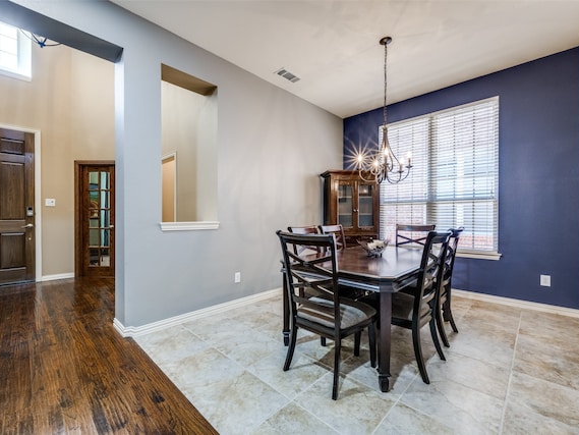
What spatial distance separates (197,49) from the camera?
2.83m

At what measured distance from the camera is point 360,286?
5.53ft

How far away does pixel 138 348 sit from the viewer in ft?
6.93

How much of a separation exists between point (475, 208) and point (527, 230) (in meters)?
0.57

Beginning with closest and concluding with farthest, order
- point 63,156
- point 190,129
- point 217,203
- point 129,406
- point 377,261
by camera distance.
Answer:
point 129,406, point 377,261, point 217,203, point 190,129, point 63,156

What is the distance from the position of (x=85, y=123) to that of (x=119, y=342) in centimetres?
416

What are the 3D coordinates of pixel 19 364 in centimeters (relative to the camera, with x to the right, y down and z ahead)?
(-195, 106, 184)

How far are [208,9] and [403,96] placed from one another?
3.00 m

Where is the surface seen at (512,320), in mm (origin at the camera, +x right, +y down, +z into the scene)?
(2254, 1046, 2842)

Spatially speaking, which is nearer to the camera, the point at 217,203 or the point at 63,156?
the point at 217,203

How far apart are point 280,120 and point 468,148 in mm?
2541

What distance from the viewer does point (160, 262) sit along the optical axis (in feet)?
8.19

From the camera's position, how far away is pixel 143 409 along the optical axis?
1464 millimetres

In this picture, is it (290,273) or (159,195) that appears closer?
(290,273)

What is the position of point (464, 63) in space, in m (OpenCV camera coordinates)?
(2.06, -1.82, 3.28)

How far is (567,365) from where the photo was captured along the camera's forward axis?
6.58ft

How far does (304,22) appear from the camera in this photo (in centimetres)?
253

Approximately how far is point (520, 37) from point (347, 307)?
325 cm

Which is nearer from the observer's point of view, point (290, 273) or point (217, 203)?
point (290, 273)

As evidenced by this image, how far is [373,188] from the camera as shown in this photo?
14.2ft

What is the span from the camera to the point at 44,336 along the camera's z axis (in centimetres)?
227

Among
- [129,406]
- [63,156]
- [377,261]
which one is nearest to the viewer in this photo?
[129,406]

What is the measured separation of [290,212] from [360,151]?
1816mm
